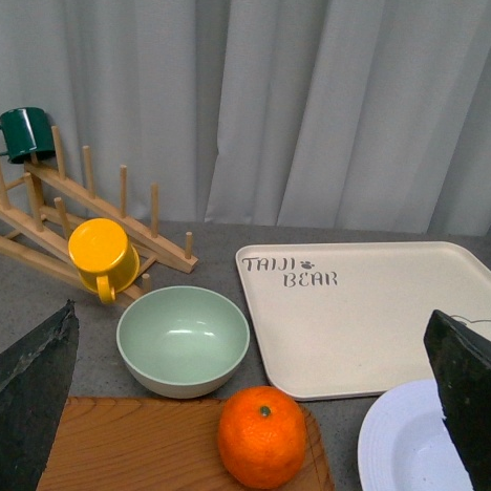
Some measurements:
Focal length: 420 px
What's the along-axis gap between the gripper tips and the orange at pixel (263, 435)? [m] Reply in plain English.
Moving straight along its axis, the tool tip reaches the level of the orange at pixel (263, 435) after 0.122 m.

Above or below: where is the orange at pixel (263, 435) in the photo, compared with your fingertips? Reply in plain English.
In the photo, the orange at pixel (263, 435) is below the fingertips.

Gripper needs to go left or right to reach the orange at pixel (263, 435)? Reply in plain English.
In the photo, the orange at pixel (263, 435) is found to the right of the gripper.

